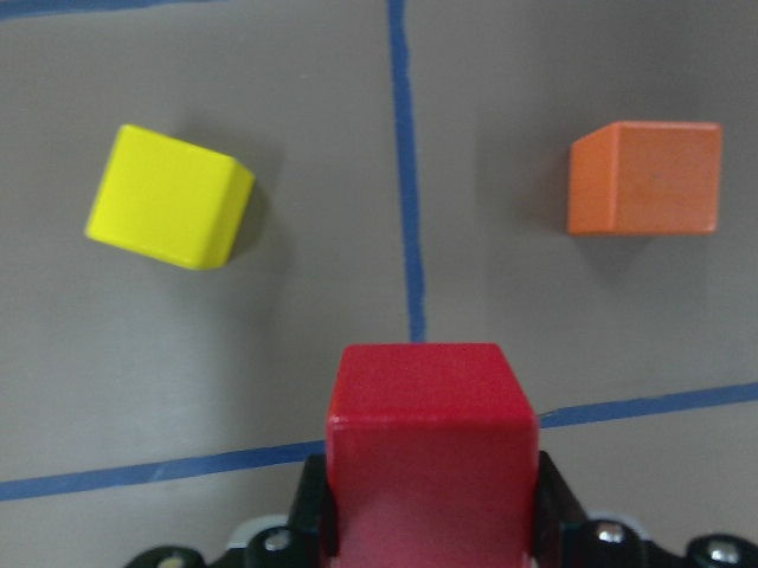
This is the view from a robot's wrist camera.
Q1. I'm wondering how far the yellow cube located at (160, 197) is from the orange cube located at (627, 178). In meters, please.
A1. 0.189 m.

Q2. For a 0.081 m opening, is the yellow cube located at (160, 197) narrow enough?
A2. Yes.

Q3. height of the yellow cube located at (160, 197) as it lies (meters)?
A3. 0.040 m.

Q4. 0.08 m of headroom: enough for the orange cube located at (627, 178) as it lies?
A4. Yes.

